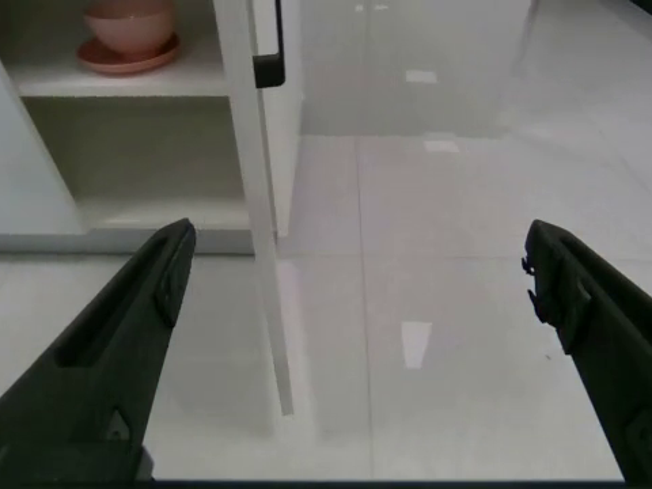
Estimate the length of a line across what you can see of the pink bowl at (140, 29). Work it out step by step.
True size ~ 12.4 cm
Edges: (91, 29), (173, 29)
Size in pixels = 173 - 91 = 82 px
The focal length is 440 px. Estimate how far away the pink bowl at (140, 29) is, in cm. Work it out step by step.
Depth = focal length * true size / size in pixels = 440 * 12.4 / 82 = 66.5 cm
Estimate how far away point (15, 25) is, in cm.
85.0
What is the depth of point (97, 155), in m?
1.022
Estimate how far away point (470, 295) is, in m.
0.897
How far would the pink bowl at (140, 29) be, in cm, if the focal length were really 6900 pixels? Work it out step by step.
Depth = focal length * true size / size in pixels = 6900 * 12.4 / 82 = 1043.4 cm
